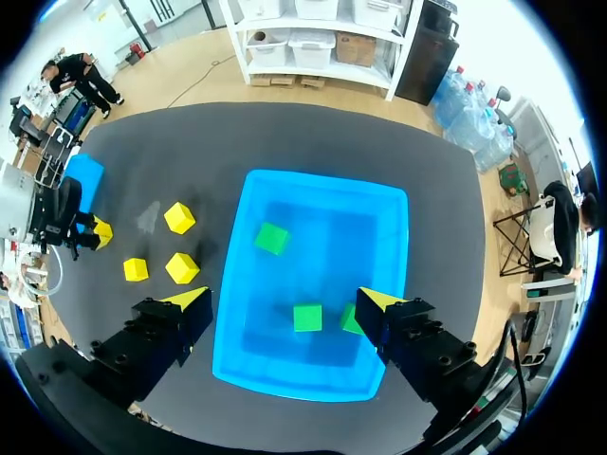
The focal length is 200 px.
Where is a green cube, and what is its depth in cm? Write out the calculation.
Pixel: (272, 237)
Edges: (259, 233), (286, 244)
Size in pixels = √((286 - 259)² + (244 - 233)²) = 29 px
True size ≈ 3.3 cm
Depth = focal length · true size / size in pixels = 200 · 3.3 / 29 = 22.8 cm
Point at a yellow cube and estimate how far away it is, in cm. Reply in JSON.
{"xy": [180, 220], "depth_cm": 24.3}
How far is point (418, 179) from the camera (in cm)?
25.9
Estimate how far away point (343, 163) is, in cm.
27.4
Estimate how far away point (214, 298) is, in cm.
24.2
